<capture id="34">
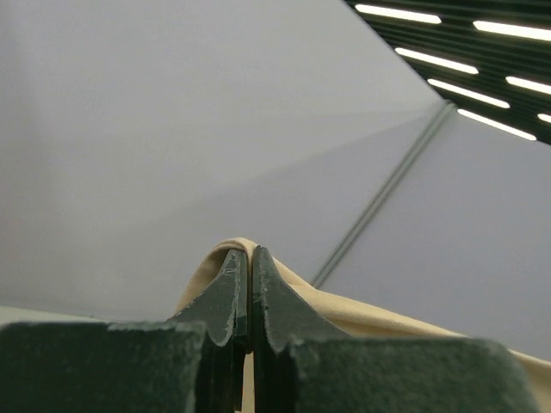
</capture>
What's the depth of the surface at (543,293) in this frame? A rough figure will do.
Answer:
33 in
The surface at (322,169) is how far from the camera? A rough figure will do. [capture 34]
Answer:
41 in
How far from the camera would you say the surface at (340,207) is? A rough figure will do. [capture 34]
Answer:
45 in
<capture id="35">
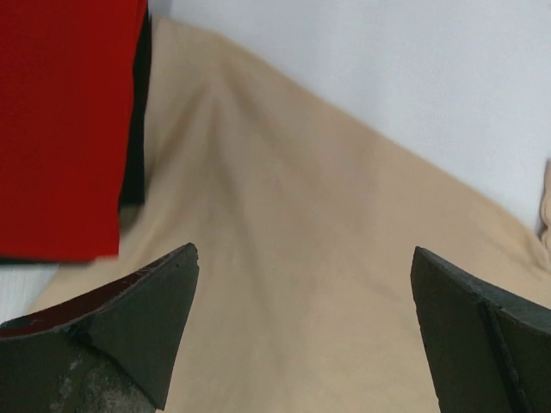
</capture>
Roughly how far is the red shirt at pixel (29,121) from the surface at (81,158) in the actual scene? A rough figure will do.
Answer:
1 in
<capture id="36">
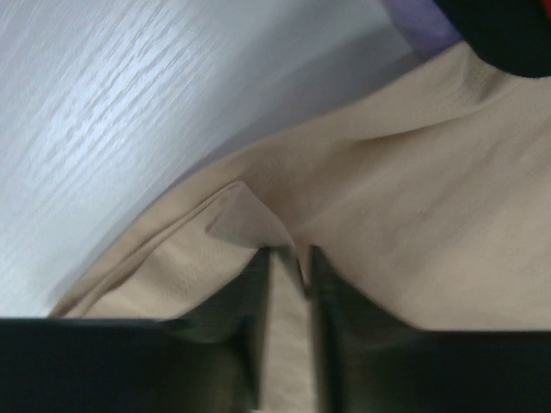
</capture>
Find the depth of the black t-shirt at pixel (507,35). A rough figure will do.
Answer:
4 in
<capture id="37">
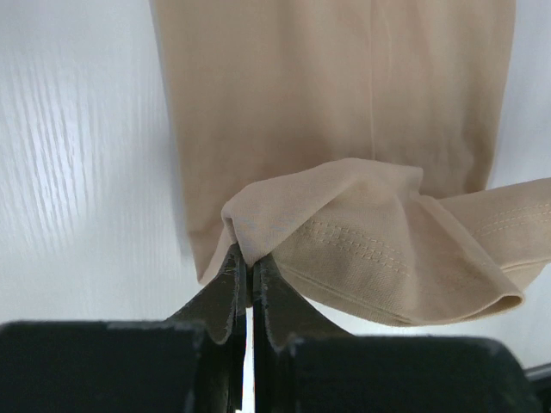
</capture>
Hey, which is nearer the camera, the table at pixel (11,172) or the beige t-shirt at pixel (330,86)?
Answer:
the table
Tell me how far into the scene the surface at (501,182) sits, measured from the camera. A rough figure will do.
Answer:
12 in
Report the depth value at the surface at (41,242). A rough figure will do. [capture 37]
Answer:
8 in
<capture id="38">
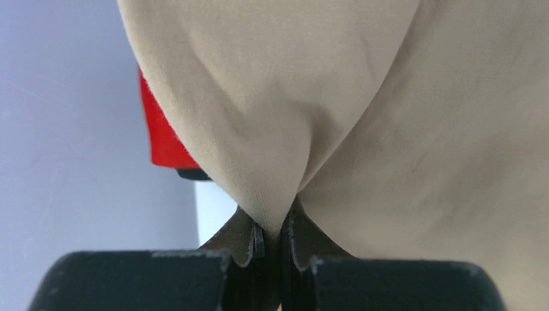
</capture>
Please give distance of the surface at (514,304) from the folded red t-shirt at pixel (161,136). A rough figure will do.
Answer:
14 in
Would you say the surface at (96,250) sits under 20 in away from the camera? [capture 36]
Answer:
yes
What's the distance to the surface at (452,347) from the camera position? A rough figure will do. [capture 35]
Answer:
4 in
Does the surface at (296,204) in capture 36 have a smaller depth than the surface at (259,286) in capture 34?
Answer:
no
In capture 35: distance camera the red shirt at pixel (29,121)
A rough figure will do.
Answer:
7 in
